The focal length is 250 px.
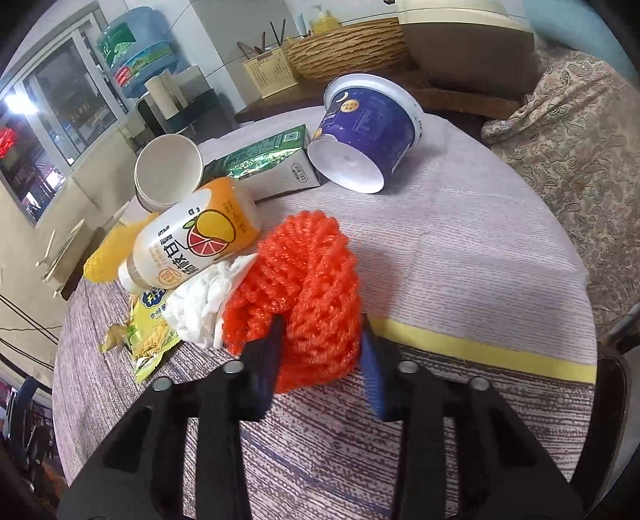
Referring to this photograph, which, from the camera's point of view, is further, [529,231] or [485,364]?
[529,231]

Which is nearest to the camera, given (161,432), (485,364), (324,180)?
(161,432)

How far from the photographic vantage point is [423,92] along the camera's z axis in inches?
12.76

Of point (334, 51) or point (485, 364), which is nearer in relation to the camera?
point (485, 364)

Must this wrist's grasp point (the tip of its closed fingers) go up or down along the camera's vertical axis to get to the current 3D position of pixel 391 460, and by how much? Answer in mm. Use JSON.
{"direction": "down", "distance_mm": 57}

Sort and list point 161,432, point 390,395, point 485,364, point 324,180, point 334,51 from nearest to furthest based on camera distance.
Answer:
1. point 161,432
2. point 390,395
3. point 485,364
4. point 324,180
5. point 334,51

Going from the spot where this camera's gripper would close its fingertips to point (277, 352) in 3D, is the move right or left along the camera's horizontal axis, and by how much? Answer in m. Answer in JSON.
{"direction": "left", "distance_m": 0.018}

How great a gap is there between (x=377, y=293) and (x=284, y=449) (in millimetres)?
102

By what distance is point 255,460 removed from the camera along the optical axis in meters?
0.098

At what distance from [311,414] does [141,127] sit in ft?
3.286

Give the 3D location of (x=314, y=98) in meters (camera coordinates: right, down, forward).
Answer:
(-0.014, -0.360, 0.470)

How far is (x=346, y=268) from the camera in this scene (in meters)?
0.102

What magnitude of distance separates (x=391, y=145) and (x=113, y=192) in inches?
47.30

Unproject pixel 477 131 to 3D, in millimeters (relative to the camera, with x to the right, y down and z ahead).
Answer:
(282, -228, 333)

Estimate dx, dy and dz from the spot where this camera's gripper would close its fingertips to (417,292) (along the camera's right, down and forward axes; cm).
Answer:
(5.3, -1.8, 0.1)

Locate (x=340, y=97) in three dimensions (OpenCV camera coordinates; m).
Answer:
(0.015, -0.121, 0.155)

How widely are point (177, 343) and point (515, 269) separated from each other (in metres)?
0.243

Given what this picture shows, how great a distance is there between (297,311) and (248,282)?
33 millimetres

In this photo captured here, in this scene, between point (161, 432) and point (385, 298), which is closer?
point (161, 432)

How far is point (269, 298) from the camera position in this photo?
114 mm

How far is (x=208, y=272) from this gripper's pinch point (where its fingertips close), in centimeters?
7.8

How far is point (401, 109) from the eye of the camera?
0.145 metres

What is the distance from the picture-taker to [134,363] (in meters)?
0.169

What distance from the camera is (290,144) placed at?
18.6 centimetres

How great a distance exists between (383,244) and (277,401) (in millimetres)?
116

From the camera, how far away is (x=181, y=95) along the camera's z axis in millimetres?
584

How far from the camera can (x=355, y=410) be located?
0.104 metres
